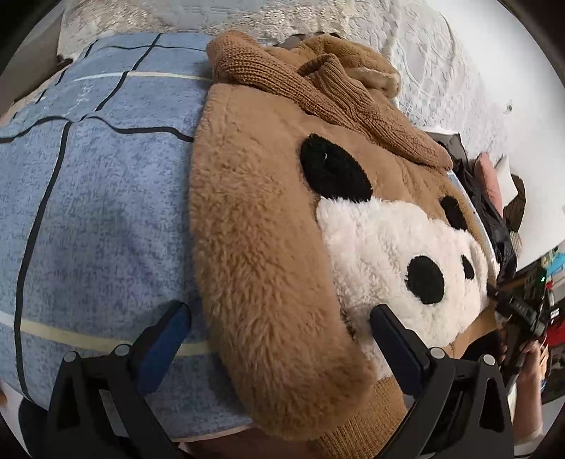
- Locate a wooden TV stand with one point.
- I can't find the wooden TV stand in this picture.
- Depth-wise, the surface at (358, 355) or the surface at (115, 127): which comes first?
- the surface at (358, 355)
- depth from camera for the surface at (165, 309)
- 9.5 cm
